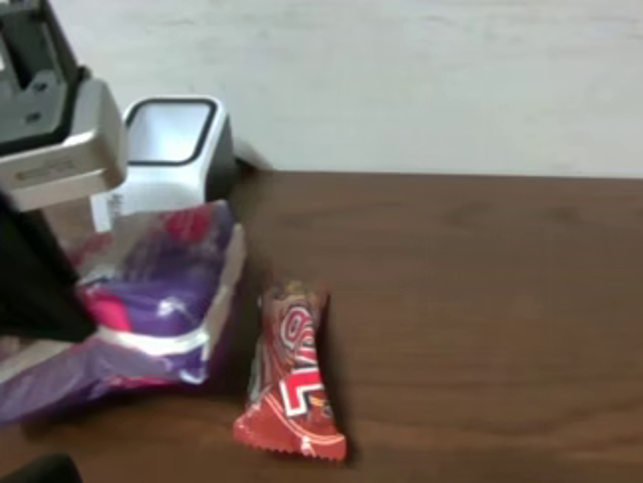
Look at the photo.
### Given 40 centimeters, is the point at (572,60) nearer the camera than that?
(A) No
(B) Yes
A

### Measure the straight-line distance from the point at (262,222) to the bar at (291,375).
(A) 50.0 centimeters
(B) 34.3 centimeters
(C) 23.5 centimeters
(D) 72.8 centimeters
C

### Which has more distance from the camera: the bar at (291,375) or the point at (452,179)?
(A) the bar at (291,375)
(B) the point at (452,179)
B

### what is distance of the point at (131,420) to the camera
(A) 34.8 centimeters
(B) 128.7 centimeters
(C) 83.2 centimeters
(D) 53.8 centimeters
A

